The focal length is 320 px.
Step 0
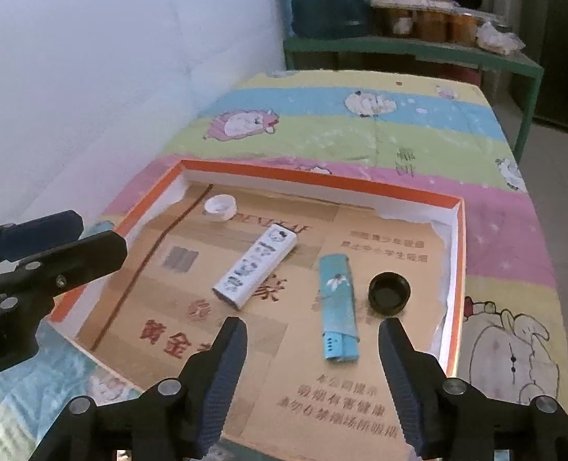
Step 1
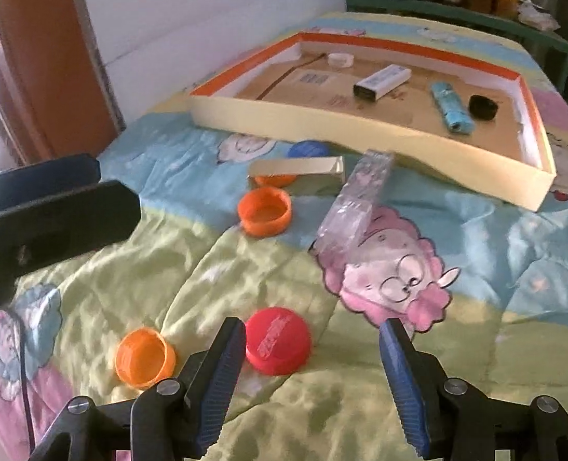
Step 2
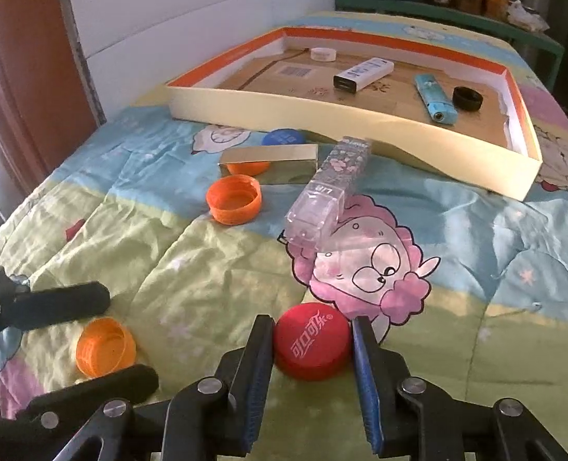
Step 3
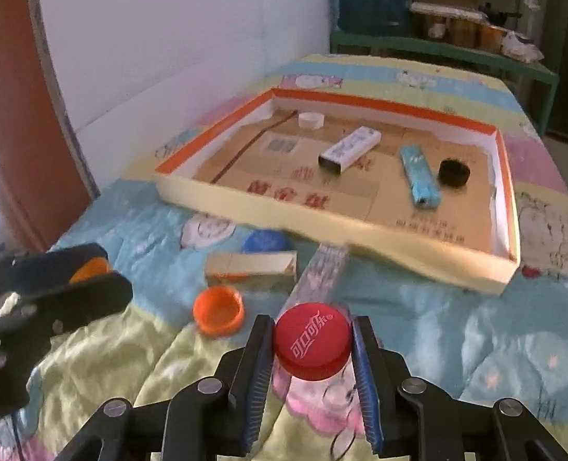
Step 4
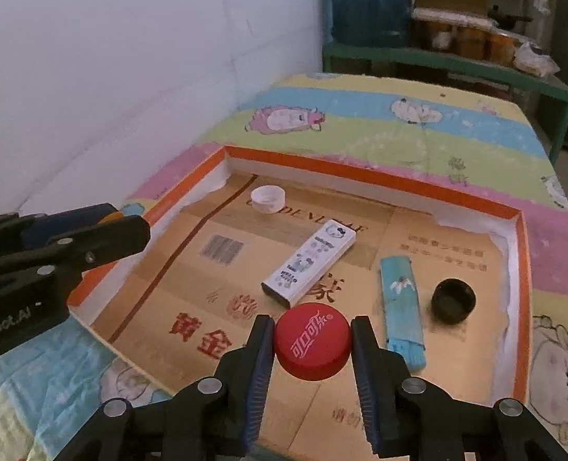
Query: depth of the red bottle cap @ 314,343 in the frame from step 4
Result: I'd say 0.110 m.
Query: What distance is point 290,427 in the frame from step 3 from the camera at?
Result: 0.140 m from the camera.
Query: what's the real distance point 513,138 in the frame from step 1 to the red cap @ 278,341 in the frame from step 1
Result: I'd say 0.267 m.
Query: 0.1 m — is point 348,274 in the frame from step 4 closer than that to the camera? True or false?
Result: false
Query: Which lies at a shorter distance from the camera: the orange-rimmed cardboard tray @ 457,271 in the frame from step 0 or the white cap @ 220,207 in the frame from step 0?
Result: That's the orange-rimmed cardboard tray.
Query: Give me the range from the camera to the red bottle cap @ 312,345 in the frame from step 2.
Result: About 0.110 m from the camera.
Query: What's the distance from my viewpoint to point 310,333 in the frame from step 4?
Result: Somewhere near 0.113 m.
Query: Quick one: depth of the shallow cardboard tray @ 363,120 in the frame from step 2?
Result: Roughly 0.191 m.
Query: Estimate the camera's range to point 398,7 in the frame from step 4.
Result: Maybe 0.752 m.
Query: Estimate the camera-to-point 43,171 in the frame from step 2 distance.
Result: It's 0.256 m away.
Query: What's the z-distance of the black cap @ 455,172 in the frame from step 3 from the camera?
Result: About 0.274 m from the camera.
